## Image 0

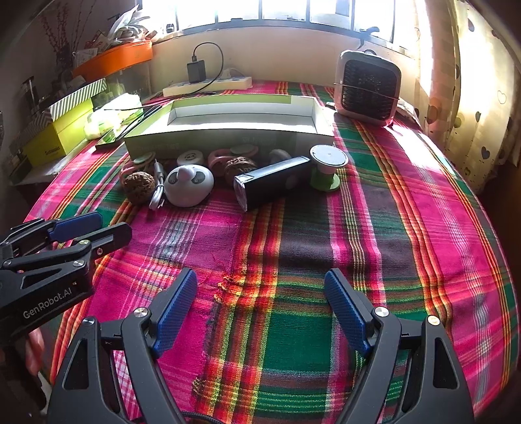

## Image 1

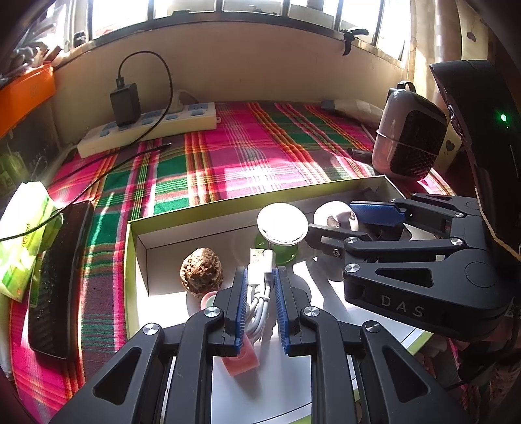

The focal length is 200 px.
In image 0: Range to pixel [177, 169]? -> 16.4 centimetres
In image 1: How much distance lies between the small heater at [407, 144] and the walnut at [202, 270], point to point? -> 27.2 centimetres
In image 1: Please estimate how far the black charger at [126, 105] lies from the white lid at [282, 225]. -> 30.5 centimetres
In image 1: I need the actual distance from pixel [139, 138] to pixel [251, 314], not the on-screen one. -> 28.9 centimetres
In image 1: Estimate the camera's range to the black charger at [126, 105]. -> 22.3 centimetres
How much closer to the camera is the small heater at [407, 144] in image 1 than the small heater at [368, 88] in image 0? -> 5.1 centimetres
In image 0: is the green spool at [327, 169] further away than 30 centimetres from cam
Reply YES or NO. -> NO
